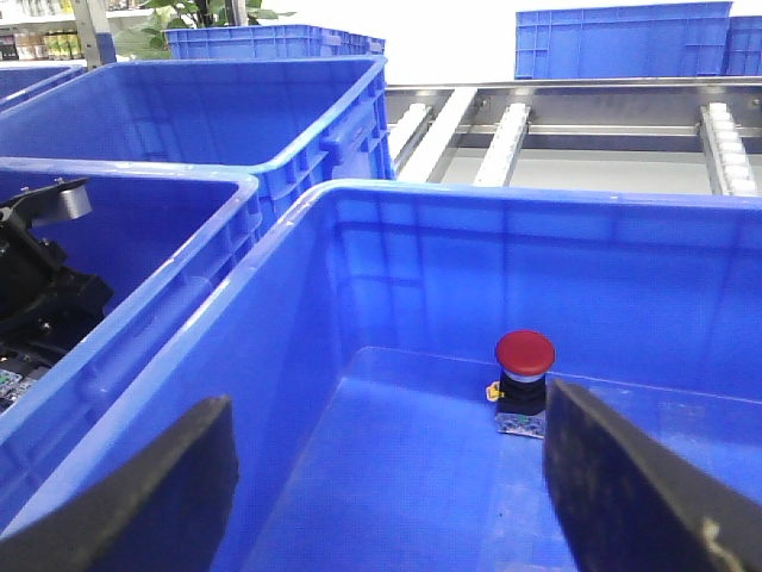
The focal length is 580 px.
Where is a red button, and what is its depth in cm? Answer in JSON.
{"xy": [525, 352], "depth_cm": 37.6}
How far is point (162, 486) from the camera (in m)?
0.084
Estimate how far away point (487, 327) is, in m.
0.446
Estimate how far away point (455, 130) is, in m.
0.861
